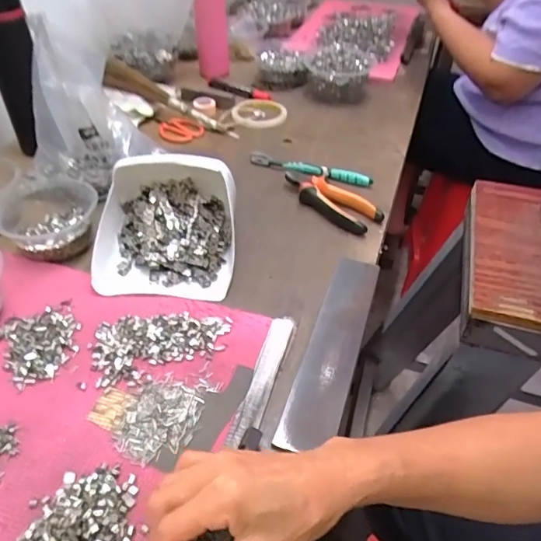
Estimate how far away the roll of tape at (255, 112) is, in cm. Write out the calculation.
Edges: (231, 113), (287, 113)
Physical size parallel to the image plane ≈ 10.1 cm
Size in the image = 287 − 231 = 56 px
Focal length ≈ 480 px
Distance = focal length × physical size / size in the image = 480 × 10.1 / 56 = 86.6 cm
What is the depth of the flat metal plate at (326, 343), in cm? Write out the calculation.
Edges: (368, 263), (300, 450)
Physical size parallel to the image plane ≈ 19.7 cm
Size in the image = √((368 − 300)² + (450 − 263)²) = 199 px
Distance = focal length × physical size / size in the image = 480 × 19.7 / 199 = 47.5 cm
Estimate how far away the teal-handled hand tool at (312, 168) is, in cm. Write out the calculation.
Edges: (250, 156), (373, 182)
Physical size parallel to the image plane ≈ 18.6 cm
Size in the image = √((373 − 250)² + (182 − 156)²) = 126 px
Distance = focal length × physical size / size in the image = 480 × 18.6 / 126 = 70.9 cm
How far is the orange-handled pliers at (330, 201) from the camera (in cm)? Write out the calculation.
Edges: (286, 171), (377, 223)
Physical size parallel to the image plane ≈ 14.1 cm
Size in the image = √((377 − 286)² + (223 − 171)²) = 105 px
Distance = focal length × physical size / size in the image = 480 × 14.1 / 105 = 64.5 cm
